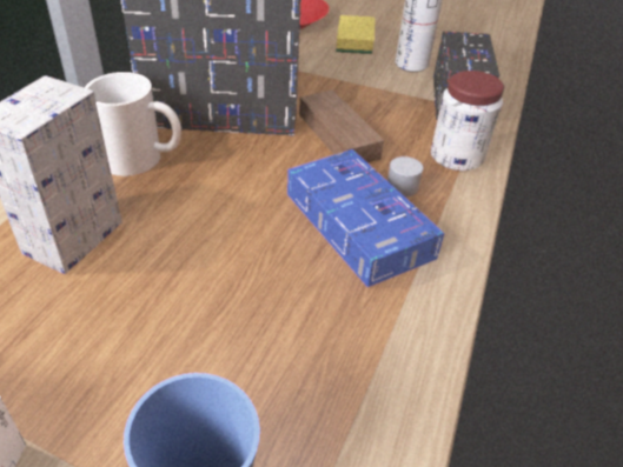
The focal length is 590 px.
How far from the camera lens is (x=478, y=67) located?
31.43 inches

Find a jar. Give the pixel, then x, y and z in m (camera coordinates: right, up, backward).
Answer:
(466, 120), at (0.177, 0.131, -0.699)

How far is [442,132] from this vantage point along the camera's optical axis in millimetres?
730

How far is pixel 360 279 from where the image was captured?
0.605m

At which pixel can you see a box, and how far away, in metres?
[364, 217], 0.619 metres

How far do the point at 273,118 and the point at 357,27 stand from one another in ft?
1.053

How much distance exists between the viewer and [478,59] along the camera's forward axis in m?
0.816

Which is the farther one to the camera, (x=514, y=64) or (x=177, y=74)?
(x=514, y=64)

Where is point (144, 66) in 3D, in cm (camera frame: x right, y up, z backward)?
(-21.4, 21.5, -73.1)

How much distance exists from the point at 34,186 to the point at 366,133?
411mm

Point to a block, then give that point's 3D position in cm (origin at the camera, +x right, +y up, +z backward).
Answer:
[339, 126], at (3.5, 13.8, -76.3)

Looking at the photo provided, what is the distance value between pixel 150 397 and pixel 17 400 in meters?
0.185

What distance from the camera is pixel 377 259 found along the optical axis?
576 millimetres

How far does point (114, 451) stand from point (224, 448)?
0.099 m

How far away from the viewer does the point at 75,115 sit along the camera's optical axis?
1.719 ft

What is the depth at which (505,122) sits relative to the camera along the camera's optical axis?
2.763 feet

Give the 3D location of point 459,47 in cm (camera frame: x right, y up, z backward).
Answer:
(20.4, 25.9, -84.1)

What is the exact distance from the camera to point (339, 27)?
3.271ft
